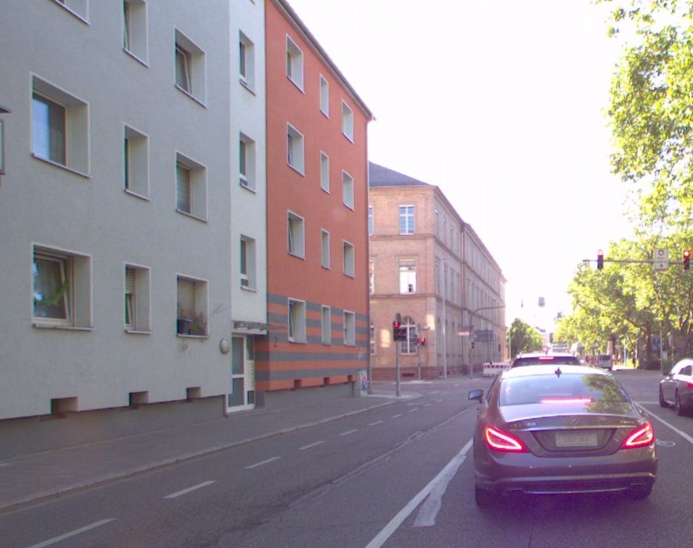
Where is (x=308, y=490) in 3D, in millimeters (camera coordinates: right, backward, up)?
(-423, -8044, -2617)

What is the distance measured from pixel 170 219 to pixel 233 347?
3.75 metres

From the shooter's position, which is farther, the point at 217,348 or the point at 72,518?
the point at 217,348

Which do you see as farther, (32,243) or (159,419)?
(159,419)

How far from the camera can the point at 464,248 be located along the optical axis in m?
57.4

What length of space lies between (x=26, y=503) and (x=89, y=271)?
5.66 meters

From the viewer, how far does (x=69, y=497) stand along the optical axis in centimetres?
912

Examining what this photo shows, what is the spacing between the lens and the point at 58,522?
7.45 m

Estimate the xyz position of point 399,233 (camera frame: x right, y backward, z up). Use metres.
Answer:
(4.03, -46.63, 2.88)

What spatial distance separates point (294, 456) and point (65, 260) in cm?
576

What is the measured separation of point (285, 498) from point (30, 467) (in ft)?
16.1

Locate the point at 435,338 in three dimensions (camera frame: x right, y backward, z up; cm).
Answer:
(625, -4474, -440)

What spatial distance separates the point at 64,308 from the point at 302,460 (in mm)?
5505

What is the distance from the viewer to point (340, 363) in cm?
2526

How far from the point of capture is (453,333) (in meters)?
52.8

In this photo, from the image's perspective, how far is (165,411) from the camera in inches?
610

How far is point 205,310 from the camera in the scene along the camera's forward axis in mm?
17059

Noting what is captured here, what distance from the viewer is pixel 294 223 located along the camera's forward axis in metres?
22.9

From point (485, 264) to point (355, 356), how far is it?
158 ft

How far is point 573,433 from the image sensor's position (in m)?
5.34

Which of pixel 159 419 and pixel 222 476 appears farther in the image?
pixel 159 419

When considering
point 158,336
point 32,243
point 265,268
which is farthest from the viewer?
point 265,268

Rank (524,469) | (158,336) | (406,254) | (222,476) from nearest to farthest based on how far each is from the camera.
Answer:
(524,469)
(222,476)
(158,336)
(406,254)
